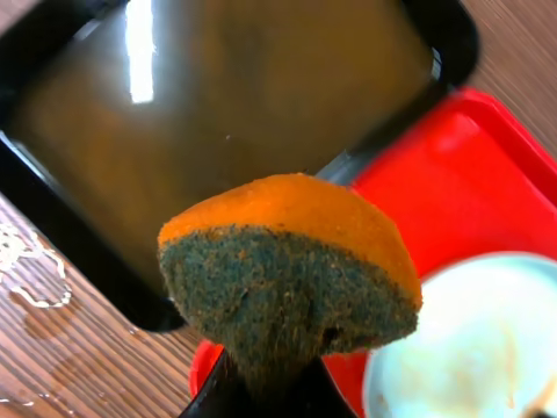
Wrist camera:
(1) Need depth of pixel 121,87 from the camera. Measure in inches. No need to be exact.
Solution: ~9 inches
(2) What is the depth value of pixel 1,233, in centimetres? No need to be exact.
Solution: ~25 centimetres
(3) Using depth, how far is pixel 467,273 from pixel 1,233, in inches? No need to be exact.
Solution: ~13 inches
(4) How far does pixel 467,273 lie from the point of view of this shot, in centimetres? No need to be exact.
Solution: ~28 centimetres
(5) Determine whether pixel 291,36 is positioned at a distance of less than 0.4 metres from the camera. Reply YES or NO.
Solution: YES
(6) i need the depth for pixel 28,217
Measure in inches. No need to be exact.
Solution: ~8 inches
